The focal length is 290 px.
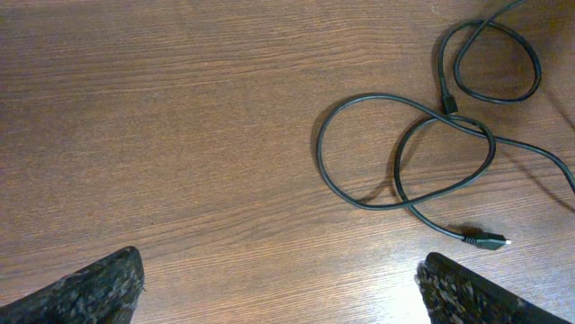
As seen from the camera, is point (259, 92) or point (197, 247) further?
point (259, 92)

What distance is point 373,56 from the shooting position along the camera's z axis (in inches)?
13.32

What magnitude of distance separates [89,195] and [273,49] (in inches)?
9.69

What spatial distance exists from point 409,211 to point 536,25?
29.3 centimetres

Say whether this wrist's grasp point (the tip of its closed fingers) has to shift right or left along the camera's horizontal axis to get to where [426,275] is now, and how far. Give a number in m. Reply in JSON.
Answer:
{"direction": "right", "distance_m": 0.046}

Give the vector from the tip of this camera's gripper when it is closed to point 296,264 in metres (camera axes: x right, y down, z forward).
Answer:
(0.009, 0.071, 0.207)

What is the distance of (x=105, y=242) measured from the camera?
286 millimetres

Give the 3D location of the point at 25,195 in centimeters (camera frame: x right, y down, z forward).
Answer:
(-25.9, 3.3, 28.4)

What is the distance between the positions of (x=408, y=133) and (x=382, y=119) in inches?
1.30

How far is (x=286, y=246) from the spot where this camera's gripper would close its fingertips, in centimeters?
21.5

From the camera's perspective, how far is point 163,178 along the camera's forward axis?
0.982 ft

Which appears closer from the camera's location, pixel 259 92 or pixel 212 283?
pixel 212 283

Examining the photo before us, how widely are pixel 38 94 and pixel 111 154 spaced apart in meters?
0.098

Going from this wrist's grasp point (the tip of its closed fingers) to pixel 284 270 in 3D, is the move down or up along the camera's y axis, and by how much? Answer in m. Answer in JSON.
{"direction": "down", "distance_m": 0.077}

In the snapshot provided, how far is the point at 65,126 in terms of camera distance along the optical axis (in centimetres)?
29.5

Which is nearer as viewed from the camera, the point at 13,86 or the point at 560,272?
the point at 13,86

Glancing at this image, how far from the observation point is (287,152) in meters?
0.315

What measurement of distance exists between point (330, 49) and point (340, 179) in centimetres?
15.0

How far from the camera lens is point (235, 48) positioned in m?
0.323

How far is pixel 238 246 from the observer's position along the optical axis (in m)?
0.299

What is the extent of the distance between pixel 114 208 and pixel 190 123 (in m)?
0.113

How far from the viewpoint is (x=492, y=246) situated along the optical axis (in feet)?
1.055

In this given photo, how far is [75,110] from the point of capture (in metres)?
0.298

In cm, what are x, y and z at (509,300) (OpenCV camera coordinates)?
(5.0, 3.1, 6.5)

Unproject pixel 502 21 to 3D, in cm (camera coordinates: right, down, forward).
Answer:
(26.9, -17.7, 36.2)
